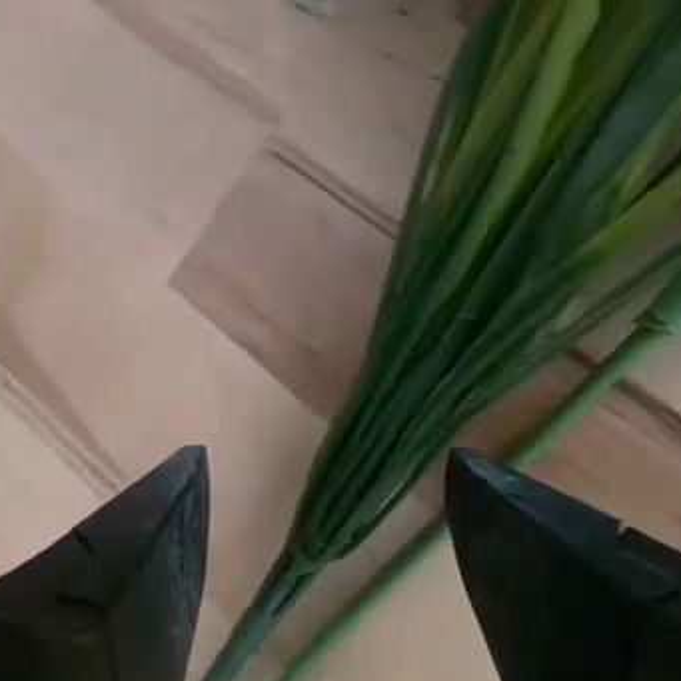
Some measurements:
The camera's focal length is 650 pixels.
### Distance from the end of the fingers to the stem near (648, 338), please.
5.8 cm

